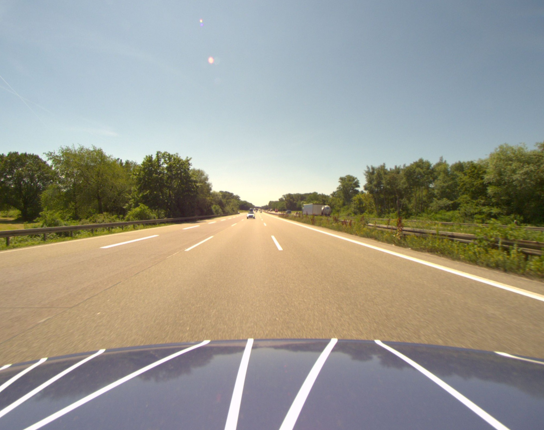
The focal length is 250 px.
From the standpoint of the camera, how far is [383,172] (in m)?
60.5

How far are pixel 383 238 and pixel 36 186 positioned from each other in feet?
279

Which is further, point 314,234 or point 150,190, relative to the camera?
point 150,190

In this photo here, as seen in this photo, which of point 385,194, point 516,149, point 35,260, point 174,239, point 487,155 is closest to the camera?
point 35,260

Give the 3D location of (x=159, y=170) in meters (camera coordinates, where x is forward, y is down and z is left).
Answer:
(40.71, -7.59, 19.47)

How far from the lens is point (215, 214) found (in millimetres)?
64340

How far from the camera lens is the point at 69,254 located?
928cm

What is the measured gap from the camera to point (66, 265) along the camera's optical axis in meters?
7.37

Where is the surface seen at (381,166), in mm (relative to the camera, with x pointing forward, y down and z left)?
(61959, -11537, -25778)

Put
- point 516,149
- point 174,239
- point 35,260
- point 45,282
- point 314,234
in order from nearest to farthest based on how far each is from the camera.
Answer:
1. point 45,282
2. point 35,260
3. point 174,239
4. point 314,234
5. point 516,149

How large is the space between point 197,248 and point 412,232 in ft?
30.8

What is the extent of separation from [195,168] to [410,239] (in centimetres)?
4894

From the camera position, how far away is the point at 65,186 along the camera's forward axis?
4652cm

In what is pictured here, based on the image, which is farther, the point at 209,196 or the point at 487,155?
the point at 209,196

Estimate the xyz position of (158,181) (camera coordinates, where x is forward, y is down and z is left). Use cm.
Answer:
(3557, -508, 1717)

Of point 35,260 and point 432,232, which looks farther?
point 432,232

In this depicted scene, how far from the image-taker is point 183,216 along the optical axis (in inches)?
1636

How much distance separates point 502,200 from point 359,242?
31.5 meters

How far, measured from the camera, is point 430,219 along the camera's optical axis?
148 ft

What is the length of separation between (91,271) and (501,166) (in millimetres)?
40998

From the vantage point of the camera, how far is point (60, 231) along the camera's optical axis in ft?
43.8

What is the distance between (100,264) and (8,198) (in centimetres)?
8125

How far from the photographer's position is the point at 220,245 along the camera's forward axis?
39.9 ft
